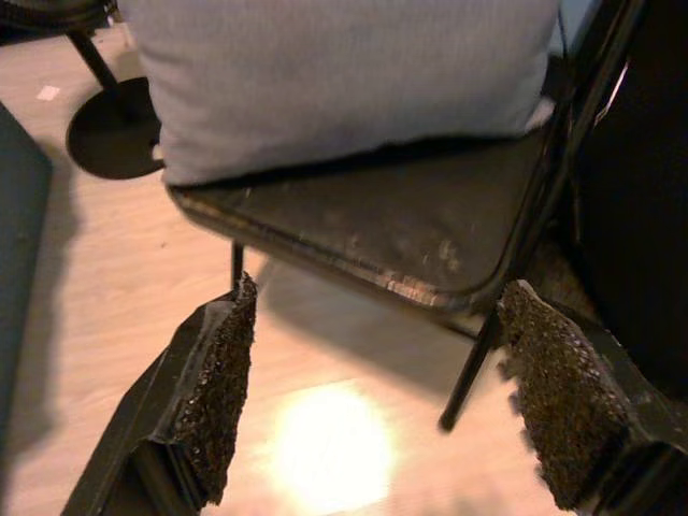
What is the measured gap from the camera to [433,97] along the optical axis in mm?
373

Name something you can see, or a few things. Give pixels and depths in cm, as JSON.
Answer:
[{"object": "black folding chair", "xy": [407, 242], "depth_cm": 40.1}]

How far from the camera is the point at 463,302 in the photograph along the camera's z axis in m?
0.377

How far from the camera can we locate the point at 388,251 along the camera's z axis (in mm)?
398

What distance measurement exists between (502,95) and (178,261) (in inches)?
27.11

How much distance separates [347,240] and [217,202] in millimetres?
142

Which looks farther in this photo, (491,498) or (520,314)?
(491,498)

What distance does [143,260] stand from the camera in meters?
0.869

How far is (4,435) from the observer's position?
2.493 feet

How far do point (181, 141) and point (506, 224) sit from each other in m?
0.315

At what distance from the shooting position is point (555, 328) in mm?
87

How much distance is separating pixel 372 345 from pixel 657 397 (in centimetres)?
72.3

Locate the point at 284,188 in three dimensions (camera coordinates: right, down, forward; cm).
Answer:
(-6.1, -6.5, 43.8)

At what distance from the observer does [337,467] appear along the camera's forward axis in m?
0.679

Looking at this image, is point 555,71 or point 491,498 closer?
point 555,71

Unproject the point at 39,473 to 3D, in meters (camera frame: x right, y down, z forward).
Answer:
(-0.522, 0.377, 0.736)

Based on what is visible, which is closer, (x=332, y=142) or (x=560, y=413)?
(x=560, y=413)

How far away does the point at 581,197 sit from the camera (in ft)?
2.131
